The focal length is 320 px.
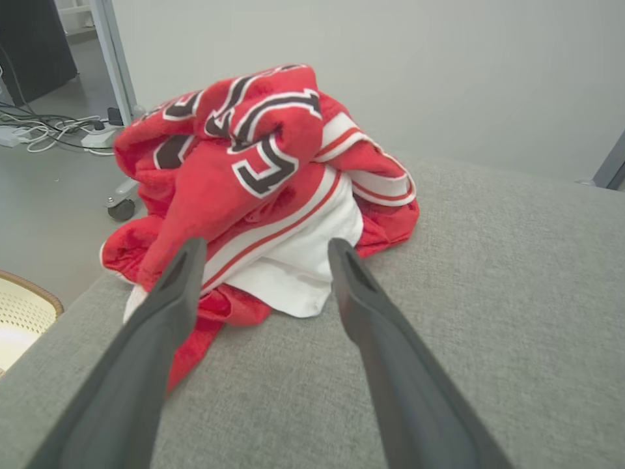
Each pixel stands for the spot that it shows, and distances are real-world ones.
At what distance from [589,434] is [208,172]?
20.5cm

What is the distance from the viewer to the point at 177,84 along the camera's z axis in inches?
28.16

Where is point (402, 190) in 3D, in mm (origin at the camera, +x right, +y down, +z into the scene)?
(57, -29, 213)

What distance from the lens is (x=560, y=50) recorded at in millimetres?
480

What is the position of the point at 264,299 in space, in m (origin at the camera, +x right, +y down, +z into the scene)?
(-0.028, 0.038, 0.182)

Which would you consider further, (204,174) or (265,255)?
(265,255)

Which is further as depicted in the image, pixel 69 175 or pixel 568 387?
pixel 69 175

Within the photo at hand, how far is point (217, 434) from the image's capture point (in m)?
0.143

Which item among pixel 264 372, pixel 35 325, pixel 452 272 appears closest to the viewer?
pixel 264 372

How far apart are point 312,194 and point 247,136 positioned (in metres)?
0.055

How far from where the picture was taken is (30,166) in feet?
3.687

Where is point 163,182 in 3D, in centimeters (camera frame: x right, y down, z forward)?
(-8.5, -3.0, 17.2)

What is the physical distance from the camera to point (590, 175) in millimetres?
577

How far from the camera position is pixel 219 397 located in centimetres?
15.5

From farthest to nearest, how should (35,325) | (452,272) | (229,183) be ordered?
(35,325)
(452,272)
(229,183)

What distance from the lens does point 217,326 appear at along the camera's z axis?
0.589 feet

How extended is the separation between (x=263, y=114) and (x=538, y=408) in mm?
182

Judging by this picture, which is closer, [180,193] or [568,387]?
[180,193]

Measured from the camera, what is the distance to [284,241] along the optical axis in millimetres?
183

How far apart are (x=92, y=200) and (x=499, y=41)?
1.143 metres

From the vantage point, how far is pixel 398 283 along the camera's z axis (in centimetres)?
21.1

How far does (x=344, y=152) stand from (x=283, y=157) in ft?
0.209

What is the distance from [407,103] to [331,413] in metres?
0.573
